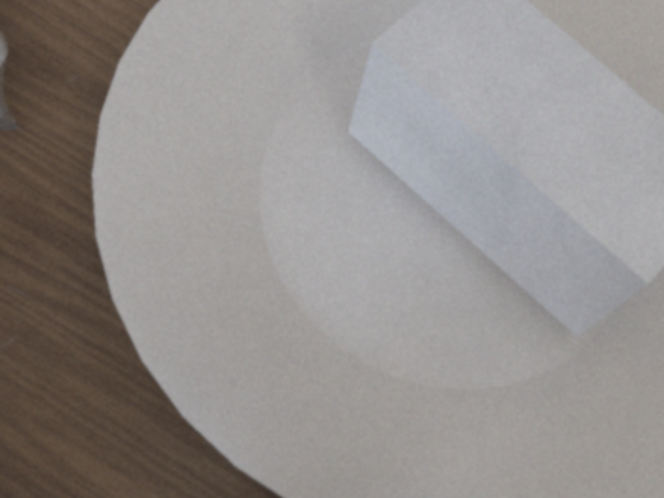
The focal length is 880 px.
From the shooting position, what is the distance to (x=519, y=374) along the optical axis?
0.20 m

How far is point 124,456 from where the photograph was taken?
18.7cm

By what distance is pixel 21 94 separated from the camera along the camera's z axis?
0.22 meters

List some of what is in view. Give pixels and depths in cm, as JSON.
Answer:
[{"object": "plate", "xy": [383, 292], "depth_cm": 20.3}, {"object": "block", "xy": [533, 147], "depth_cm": 17.6}]

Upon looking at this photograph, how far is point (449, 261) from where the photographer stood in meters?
0.21

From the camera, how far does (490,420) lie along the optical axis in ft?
0.63

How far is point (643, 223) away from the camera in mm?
173

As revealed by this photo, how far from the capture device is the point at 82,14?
0.741 feet
